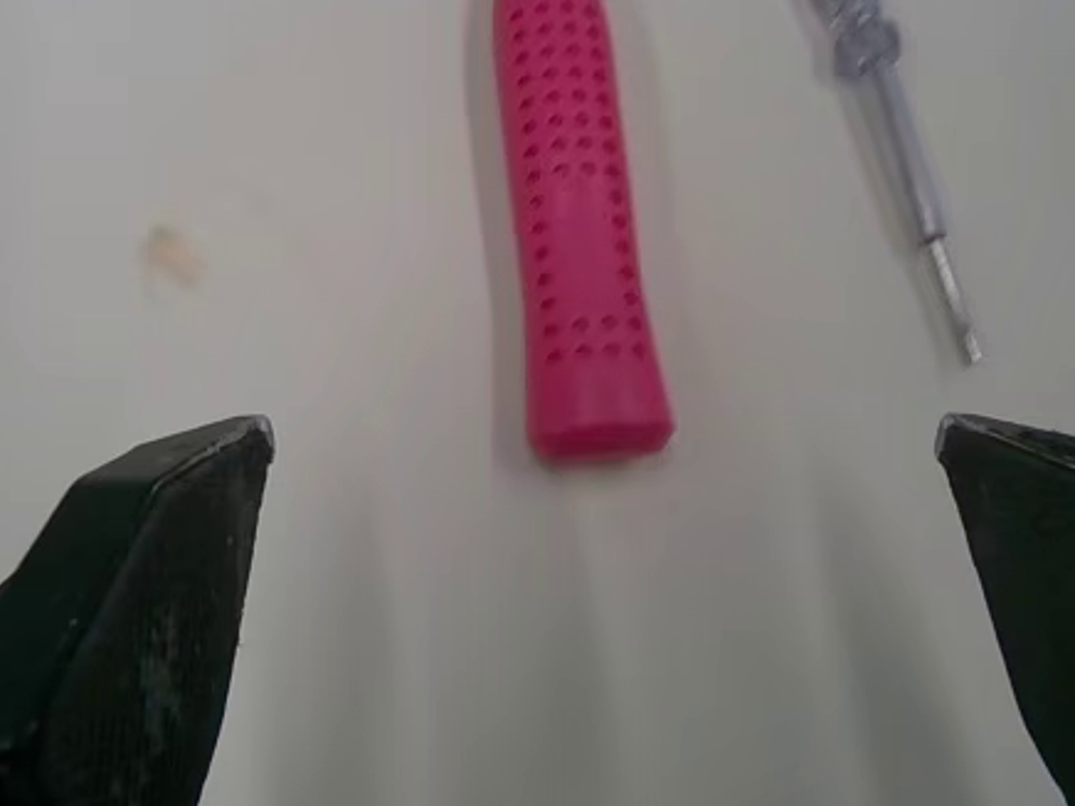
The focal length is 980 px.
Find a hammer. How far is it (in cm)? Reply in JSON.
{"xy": [597, 383], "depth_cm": 15.7}
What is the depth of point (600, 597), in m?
0.158
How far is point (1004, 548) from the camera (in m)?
0.089
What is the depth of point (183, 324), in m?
0.161
